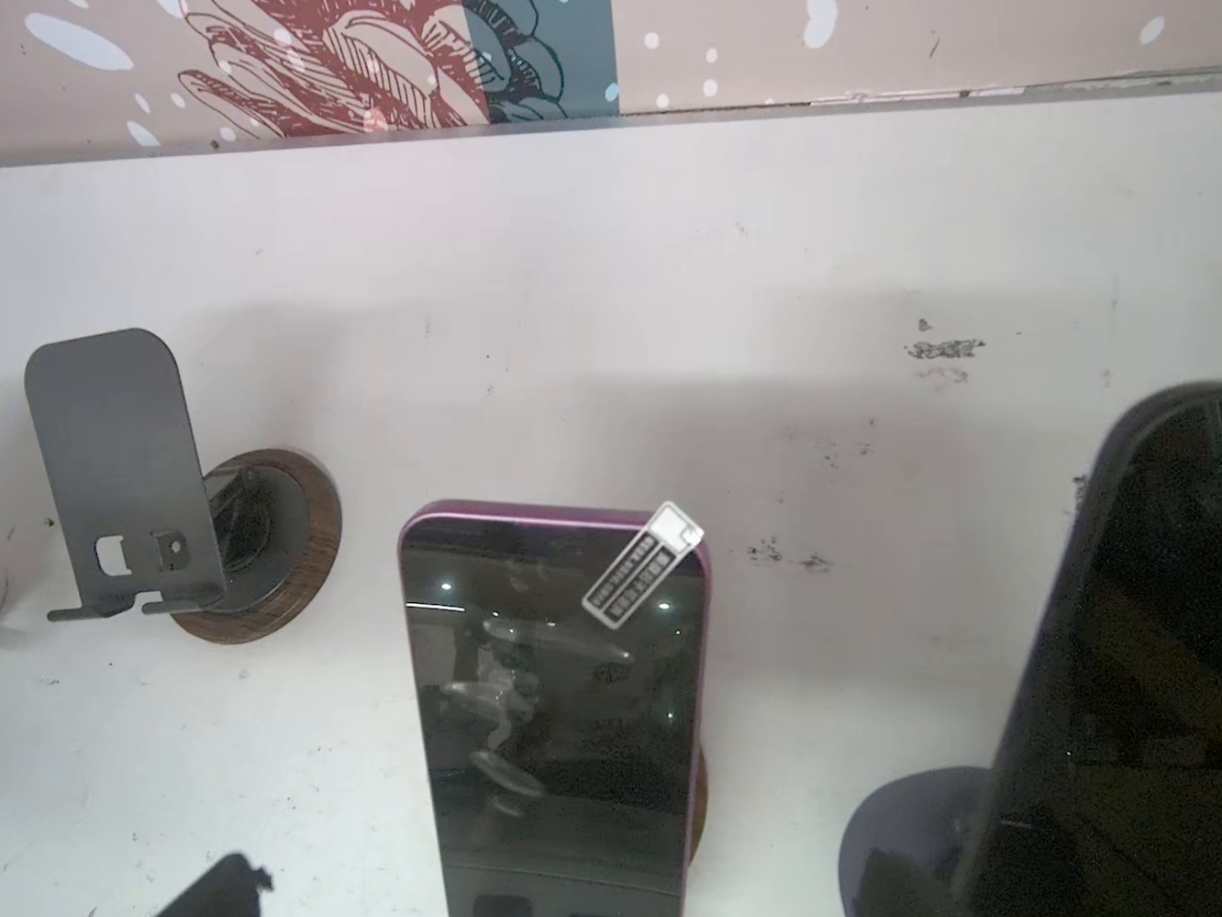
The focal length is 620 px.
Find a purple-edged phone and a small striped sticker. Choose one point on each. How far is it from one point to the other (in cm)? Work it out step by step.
Purple-edged phone: at (551, 734), depth ≈ 15.4 cm
Small striped sticker: at (645, 562), depth ≈ 13.0 cm
Gap across the image ≈ 4.6 cm
Depth gap = 15.4 − 13.0 = 2.4 cm
Total distance = √(gap across the image² + depth gap²) = √(4.6² + 2.4²) = 5.2 cm
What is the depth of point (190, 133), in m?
0.464
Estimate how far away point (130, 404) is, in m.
0.233
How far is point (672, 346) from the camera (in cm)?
30.3
